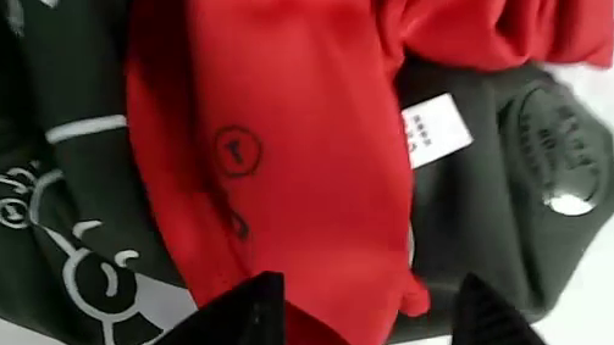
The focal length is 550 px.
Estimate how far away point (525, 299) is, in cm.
15.2
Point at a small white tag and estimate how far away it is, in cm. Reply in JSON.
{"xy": [436, 129], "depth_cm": 14.1}
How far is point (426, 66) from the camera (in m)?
0.148
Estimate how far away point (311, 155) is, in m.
0.137
